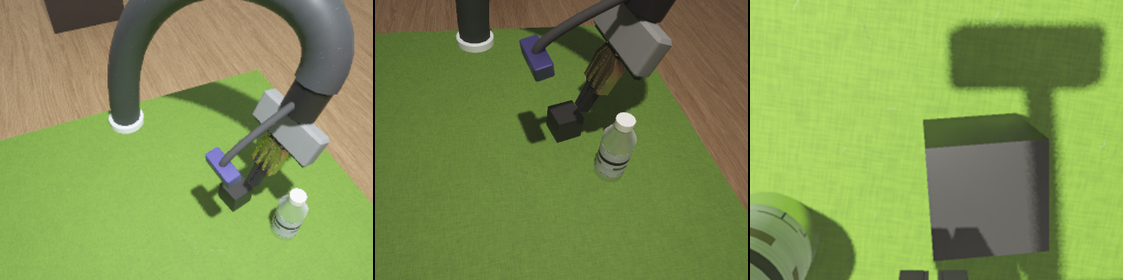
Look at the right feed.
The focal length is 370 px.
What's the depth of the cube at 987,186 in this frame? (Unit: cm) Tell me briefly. About 15.5 cm from the camera.
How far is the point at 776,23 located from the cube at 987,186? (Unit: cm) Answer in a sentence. The distance is about 13.0 cm.
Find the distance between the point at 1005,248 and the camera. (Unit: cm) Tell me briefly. Roughly 16.4 cm from the viewpoint.
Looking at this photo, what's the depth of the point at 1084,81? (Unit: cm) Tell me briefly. Roughly 19.7 cm from the viewpoint.
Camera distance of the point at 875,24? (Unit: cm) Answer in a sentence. It's 18.2 cm away.
